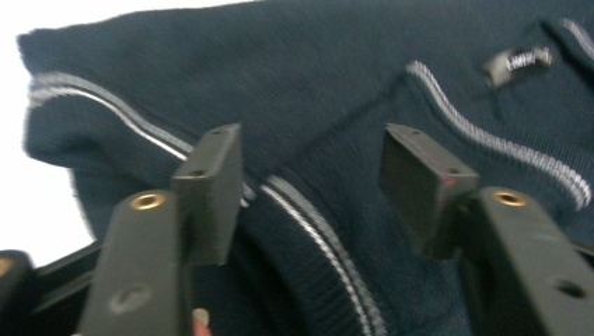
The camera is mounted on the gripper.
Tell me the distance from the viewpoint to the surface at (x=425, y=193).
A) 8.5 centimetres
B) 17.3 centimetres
A
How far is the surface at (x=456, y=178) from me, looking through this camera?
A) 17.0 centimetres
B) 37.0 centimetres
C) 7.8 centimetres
C
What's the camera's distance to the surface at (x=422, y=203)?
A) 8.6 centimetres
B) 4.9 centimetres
A
